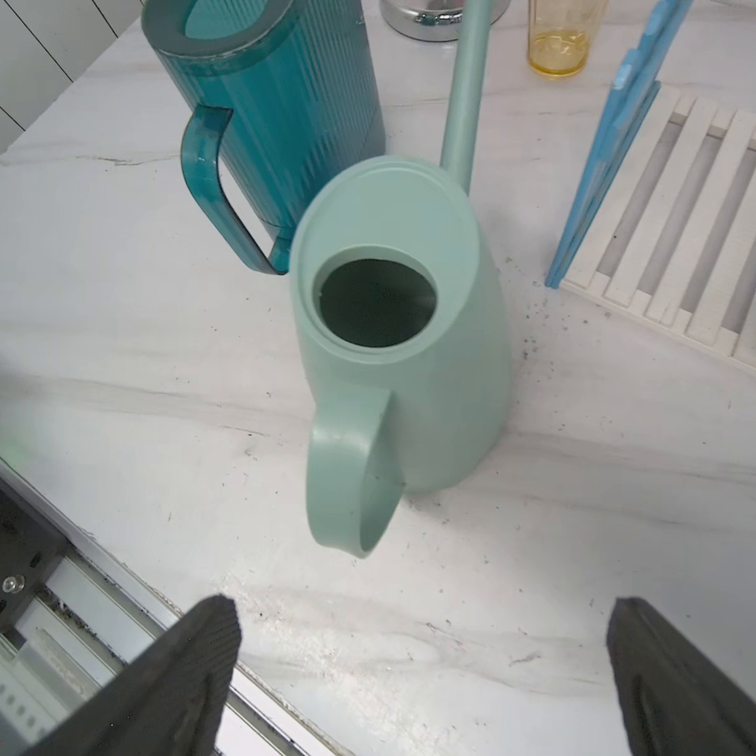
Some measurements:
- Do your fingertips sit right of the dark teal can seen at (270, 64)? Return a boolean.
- true
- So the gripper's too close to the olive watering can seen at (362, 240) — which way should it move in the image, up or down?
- down
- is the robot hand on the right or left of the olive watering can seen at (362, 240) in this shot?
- right
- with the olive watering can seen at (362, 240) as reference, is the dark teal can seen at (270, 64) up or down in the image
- up
